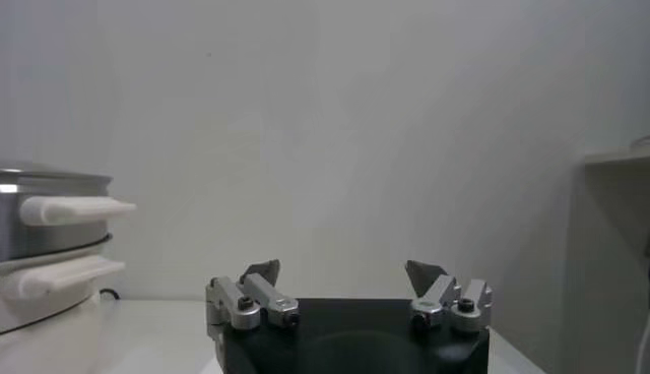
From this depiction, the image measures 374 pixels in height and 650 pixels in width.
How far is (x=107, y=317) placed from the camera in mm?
520

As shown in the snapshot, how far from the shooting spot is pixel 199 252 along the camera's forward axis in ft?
2.050

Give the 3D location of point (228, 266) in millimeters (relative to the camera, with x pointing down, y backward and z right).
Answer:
(140, -623, -187)

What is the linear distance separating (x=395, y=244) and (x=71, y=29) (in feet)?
2.407

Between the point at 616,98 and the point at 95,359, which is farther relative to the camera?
the point at 616,98

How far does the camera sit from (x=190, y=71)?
62.7 centimetres

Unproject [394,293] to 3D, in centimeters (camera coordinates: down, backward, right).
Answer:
(18.8, -62.1, 12.1)

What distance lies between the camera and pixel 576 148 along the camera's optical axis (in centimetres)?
61.5

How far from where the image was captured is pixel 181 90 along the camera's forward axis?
628mm

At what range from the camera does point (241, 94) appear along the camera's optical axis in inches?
24.49

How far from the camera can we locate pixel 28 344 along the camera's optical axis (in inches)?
11.05

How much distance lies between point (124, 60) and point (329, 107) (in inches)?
15.71

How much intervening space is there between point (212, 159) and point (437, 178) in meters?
0.416

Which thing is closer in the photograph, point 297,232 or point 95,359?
point 95,359

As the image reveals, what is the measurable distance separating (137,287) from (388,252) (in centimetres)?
47.2

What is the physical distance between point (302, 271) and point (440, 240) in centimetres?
26.1

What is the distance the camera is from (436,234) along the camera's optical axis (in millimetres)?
618

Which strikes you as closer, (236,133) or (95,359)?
(95,359)

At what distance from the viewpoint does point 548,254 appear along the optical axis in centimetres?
61.8

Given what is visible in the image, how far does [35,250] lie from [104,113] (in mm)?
452

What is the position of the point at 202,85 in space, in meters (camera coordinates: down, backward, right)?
(-0.196, -0.626, -0.235)
